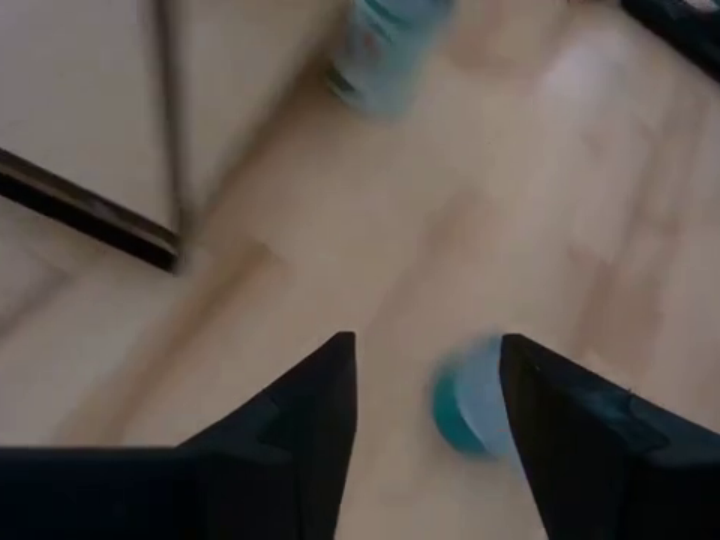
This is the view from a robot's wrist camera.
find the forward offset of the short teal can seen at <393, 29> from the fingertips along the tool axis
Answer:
23.8 cm
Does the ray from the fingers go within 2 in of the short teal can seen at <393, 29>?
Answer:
No
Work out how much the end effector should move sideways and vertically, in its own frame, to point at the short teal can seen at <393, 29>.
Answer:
Left by 1.0 cm and up by 9.6 cm
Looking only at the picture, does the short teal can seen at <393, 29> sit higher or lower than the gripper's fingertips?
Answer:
Higher
